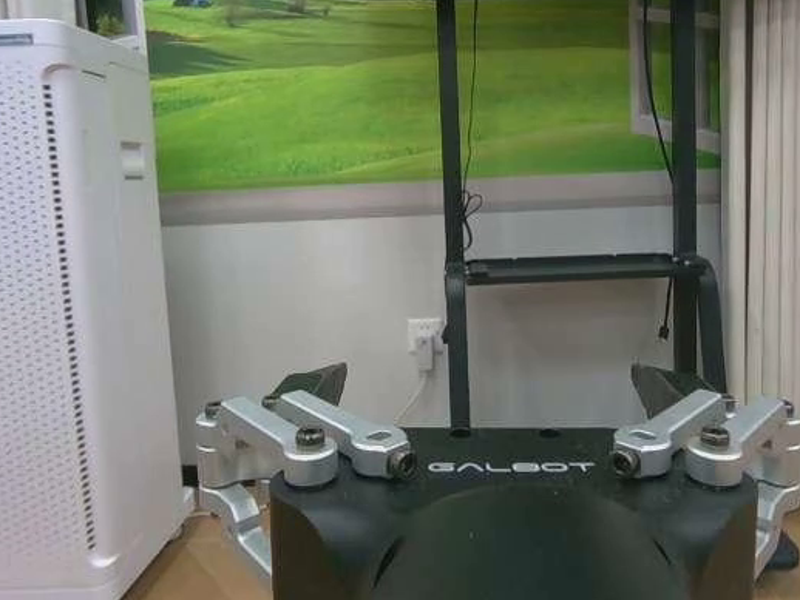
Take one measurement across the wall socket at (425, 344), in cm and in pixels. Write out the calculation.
Physical span ~ 12.5 cm
Opposite edges: (425, 320), (425, 370)
Span in pixels = 370 - 320 = 50 px
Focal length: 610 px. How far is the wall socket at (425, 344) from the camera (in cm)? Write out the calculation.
Depth = focal length * physical span / span in pixels = 610 * 12.5 / 50 = 152.5 cm
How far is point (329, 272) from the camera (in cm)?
151.5
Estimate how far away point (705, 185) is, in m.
1.453
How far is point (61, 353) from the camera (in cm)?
100.6
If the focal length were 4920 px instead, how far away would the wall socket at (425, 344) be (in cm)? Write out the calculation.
Depth = focal length * physical span / span in pixels = 4920 * 12.5 / 50 = 1230.0 cm
